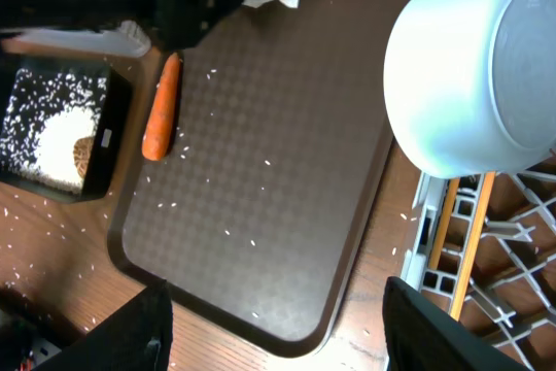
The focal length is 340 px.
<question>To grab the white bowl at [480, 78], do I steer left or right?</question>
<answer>right</answer>
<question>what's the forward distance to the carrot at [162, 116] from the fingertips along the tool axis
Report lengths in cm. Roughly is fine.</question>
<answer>32 centimetres</answer>
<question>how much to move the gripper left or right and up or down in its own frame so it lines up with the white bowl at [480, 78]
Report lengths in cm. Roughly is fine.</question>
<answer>right by 9 centimetres and up by 5 centimetres</answer>
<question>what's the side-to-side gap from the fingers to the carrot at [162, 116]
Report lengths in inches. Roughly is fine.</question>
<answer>left by 6 inches</answer>
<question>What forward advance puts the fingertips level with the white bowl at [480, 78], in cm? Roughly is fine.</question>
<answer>9 centimetres</answer>
